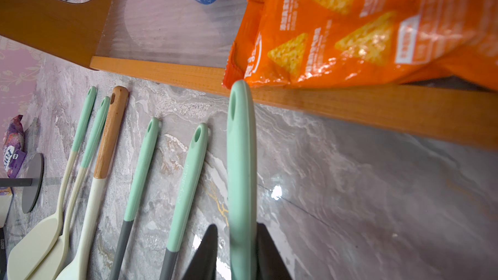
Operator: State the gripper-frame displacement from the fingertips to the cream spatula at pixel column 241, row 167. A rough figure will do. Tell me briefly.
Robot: Estimate: 2 millimeters right, 41 millimeters up and 1 millimeter back.
